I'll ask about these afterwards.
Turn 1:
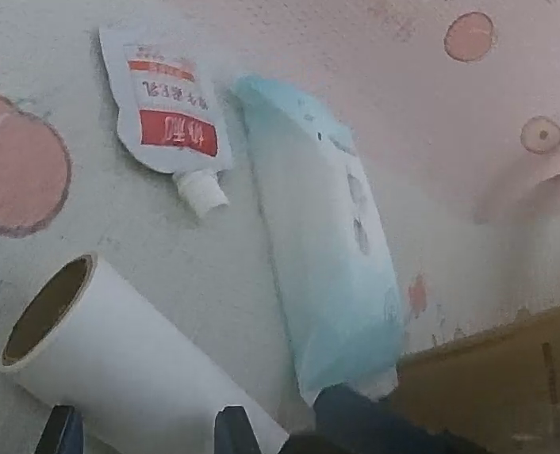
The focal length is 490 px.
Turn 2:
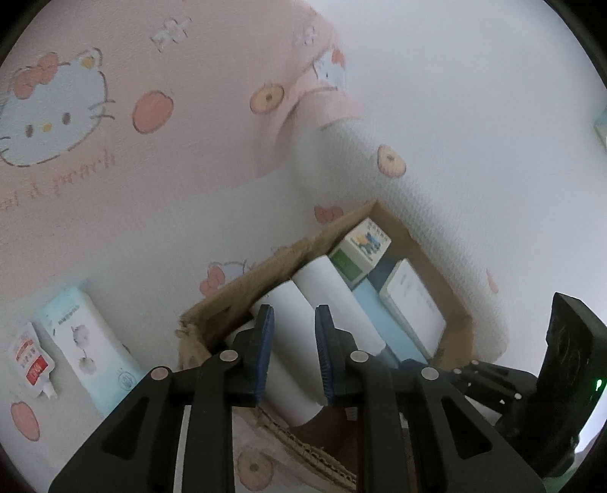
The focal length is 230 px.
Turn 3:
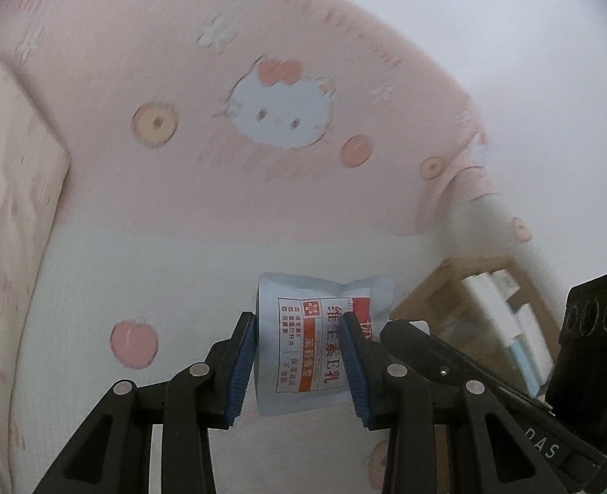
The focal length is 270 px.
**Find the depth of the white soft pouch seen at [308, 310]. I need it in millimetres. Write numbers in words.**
One hundred twenty-seven millimetres

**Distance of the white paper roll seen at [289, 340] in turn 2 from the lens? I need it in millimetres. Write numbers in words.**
One hundred sixty-six millimetres

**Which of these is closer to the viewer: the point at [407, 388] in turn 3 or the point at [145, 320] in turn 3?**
The point at [407, 388] in turn 3

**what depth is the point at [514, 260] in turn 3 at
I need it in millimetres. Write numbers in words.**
Four hundred millimetres

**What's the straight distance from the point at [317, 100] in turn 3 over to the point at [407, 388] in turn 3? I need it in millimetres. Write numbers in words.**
Four hundred forty-seven millimetres

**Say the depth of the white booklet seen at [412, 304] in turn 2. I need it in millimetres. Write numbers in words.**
Two hundred eighty-five millimetres

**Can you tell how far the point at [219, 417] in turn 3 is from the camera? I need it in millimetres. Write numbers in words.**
Sixty-two millimetres

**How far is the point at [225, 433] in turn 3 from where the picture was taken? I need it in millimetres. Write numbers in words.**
Two hundred fifteen millimetres

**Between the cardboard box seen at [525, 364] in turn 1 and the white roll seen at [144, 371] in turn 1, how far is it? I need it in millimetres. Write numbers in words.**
Two hundred fifty millimetres

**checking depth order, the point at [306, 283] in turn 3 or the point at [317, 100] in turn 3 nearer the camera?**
The point at [306, 283] in turn 3

